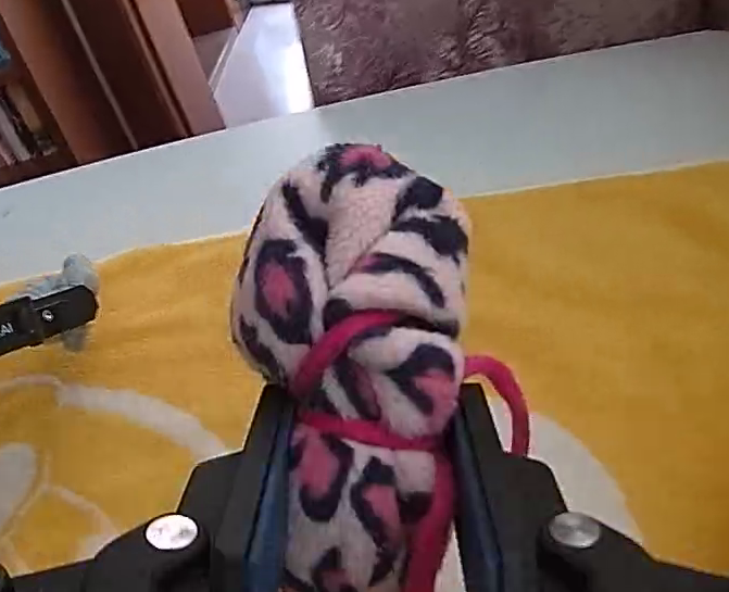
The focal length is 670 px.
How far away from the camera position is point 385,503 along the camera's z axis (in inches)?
4.02

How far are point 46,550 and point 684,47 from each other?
0.54 meters

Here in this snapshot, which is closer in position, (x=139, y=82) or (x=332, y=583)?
(x=332, y=583)

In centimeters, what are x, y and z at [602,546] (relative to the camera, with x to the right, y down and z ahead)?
(2.9, 3.2, 7.6)

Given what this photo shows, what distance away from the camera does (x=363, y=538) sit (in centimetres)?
10.1

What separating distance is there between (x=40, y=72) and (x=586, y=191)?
1.22 m

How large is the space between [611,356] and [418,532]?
20.1cm

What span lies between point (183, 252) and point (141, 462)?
0.513 feet

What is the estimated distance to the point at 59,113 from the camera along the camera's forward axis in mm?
1259

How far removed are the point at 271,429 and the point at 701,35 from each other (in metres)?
0.51

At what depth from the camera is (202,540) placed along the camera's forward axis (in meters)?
0.08

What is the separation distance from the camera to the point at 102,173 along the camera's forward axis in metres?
0.54

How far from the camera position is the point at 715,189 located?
33.0cm

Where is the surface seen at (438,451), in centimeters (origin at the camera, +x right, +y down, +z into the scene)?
(1.2, 2.6, 11.0)

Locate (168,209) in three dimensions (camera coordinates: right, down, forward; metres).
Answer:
(-0.143, -0.062, 0.471)

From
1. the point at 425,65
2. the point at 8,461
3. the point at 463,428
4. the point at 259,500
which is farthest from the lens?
the point at 425,65

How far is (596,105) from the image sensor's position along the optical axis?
0.42m

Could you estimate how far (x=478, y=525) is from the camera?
0.285 feet

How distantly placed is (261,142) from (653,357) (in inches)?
13.58

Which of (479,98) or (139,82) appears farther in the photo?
(139,82)

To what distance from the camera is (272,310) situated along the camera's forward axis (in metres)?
0.12

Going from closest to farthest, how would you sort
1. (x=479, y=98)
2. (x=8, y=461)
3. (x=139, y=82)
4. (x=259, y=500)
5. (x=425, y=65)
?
(x=259, y=500)
(x=8, y=461)
(x=479, y=98)
(x=425, y=65)
(x=139, y=82)

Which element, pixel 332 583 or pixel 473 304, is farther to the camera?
pixel 473 304
